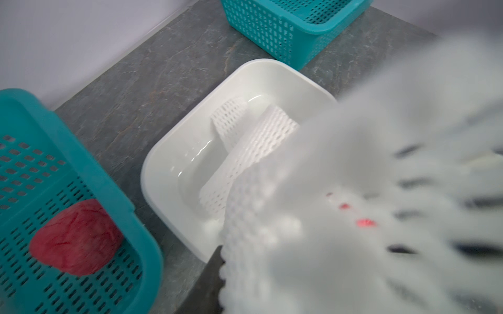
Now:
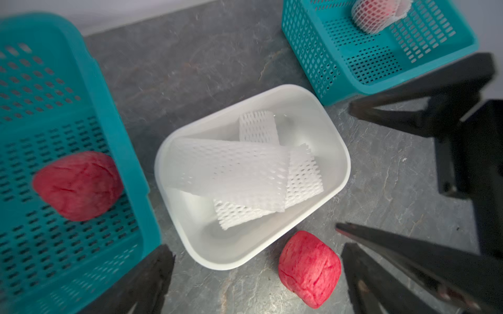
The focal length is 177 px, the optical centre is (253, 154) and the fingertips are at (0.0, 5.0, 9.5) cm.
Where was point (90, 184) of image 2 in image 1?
[84, 229]
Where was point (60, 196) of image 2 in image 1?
[56, 252]
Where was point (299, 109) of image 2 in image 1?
[270, 82]
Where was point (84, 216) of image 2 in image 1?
[90, 266]
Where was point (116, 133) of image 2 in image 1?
[86, 167]
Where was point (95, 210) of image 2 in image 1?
[99, 255]
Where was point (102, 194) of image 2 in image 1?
[101, 236]
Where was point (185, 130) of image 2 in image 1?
[160, 145]
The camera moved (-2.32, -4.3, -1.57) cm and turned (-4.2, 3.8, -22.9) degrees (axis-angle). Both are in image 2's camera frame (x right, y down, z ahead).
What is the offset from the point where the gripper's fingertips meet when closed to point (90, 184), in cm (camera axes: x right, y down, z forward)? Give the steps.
Same point in image 1: (84, 229)
Lens distortion: small
Without the rotation = (84, 229) rotated by (4.2, -3.8, 22.9) degrees = (48, 142)
Parallax in x = 48 - 90 = -42 px
Pixels from centre = 48 - 253 = -205 px
Depth = (focal length * move right - pixels from centre * move ahead) / parallax = (177 * (-2.32) - (-205) * (-1.57)) / (-42) = (-410.64 - 321.85) / (-42) = -732.49 / (-42) = 17.4 cm
Right of the camera: about -16.1 cm
Down from the camera: about 2.7 cm
Offset = (right, down, depth) - fingertips = (-16.1, 2.7, 17.4) - (0.0, 5.0, 9.5) = (-16.1, -2.3, 7.9) cm
Between the fingers? no
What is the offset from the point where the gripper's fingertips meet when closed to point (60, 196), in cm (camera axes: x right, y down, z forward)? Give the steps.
Same point in image 1: (56, 252)
Lens distortion: small
Without the rotation = (56, 252) rotated by (4.2, -3.8, 22.9) degrees = (10, 153)
Parallax in x = 10 - 60 = -50 px
Pixels from centre = 10 - 253 = -243 px
Depth = (focal length * move right - pixels from centre * move ahead) / parallax = (177 * (-2.32) - (-243) * (-1.57)) / (-50) = (-410.64 - 381.51) / (-50) = -792.15 / (-50) = 15.8 cm
Right of the camera: about -17.3 cm
Down from the camera: about 3.6 cm
Offset = (right, down, depth) - fingertips = (-17.3, 3.6, 15.8) - (0.0, 5.0, 9.5) = (-17.3, -1.4, 6.3) cm
Between the fingers? no
